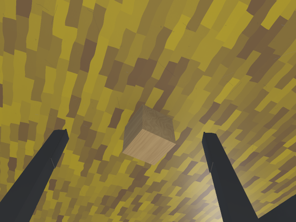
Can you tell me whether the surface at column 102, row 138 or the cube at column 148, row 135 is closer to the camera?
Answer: the cube at column 148, row 135
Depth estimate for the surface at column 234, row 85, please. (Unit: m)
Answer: 0.198 m
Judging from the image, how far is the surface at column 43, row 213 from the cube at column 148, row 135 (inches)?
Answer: 10.3 in
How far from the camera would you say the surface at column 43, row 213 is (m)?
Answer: 0.336 m
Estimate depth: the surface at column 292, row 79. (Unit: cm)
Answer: 19.5 cm
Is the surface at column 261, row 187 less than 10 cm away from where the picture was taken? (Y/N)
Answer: N
